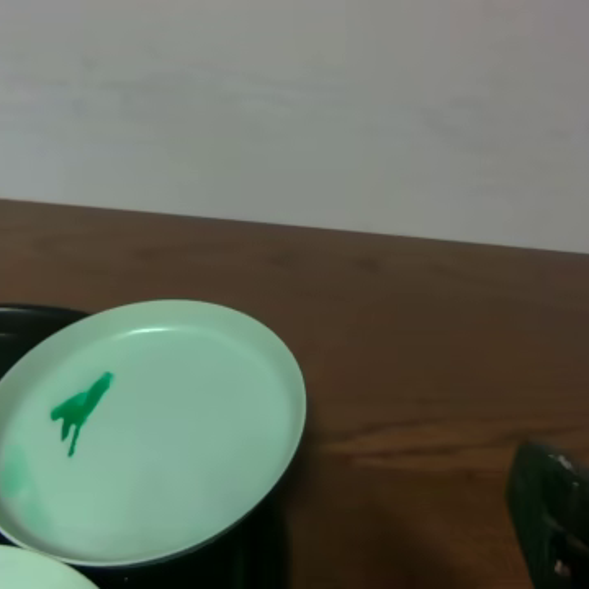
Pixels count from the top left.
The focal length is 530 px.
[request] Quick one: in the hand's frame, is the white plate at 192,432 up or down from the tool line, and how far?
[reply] 13 cm down.
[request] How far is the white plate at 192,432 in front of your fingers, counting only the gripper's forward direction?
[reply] 17 cm.
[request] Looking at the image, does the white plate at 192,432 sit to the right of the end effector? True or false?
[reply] False.
